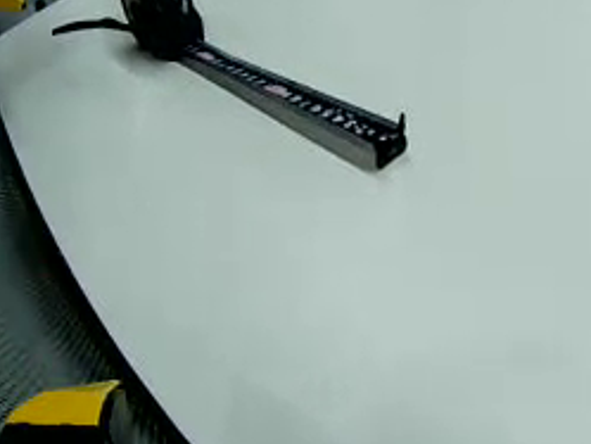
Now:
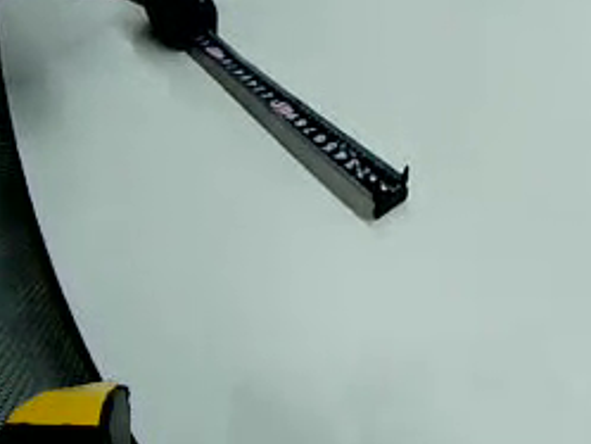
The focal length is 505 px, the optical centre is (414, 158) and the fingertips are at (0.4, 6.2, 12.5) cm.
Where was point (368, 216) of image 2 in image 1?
[371, 167]
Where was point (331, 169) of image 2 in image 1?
[328, 133]
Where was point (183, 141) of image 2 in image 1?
[184, 134]
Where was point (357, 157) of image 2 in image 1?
[353, 118]
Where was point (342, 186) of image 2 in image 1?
[342, 145]
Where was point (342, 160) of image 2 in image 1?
[340, 122]
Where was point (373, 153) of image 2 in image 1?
[369, 111]
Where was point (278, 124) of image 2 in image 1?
[274, 104]
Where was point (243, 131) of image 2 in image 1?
[239, 117]
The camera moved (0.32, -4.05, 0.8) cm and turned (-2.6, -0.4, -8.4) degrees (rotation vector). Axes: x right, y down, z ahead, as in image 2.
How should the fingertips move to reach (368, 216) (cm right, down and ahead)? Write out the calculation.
Same point in image 1: (371, 167)
Lens distortion: small
With the camera's turn undone = (371, 167) rotated by (2.6, 0.4, 8.4) degrees = (375, 138)
Parallax in y = 138 - 216 = -78 px
Pixels from centre = 138 - 158 = -20 px
Depth = (focal length · move down - pixels from centre · move ahead) / parallax = (505 · (-4.05) - (-20) · 0.8) / (-78) = (-2045.25 - (-16)) / (-78) = -2029.25 / (-78) = 26.0 cm
Right of the camera = (x - centre x) · depth / focal length = (368 - 414) · 26.0 / 505 = -2.4 cm
Down from the camera = (y - centre y) · depth / focal length = (216 - 158) · 26.0 / 505 = 3.0 cm
Offset = (right, down, depth) - fingertips = (-2.4, 3.0, 26.0) - (0.4, 6.2, 12.5) = (-2.8, -3.2, 13.5) cm
Is that point where the fingertips would close? no
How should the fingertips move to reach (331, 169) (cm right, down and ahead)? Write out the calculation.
Same point in image 1: (328, 133)
Lens distortion: small
With the camera's turn undone = (328, 133) rotated by (2.6, 0.4, 8.4) degrees = (338, 98)
Parallax in y = 98 - 169 = -71 px
Pixels from centre = 98 - 158 = -60 px
Depth = (focal length · move down - pixels from centre · move ahead) / parallax = (505 · (-4.05) - (-60) · 0.8) / (-71) = (-2045.25 - (-48)) / (-71) = -1997.25 / (-71) = 28.1 cm
Right of the camera = (x - centre x) · depth / focal length = (331 - 414) · 28.1 / 505 = -4.6 cm
Down from the camera = (y - centre y) · depth / focal length = (169 - 158) · 28.1 / 505 = 0.6 cm
Offset = (right, down, depth) - fingertips = (-4.6, 0.6, 28.1) - (0.4, 6.2, 12.5) = (-5.0, -5.6, 15.6) cm
Is that point where the fingertips would close? no
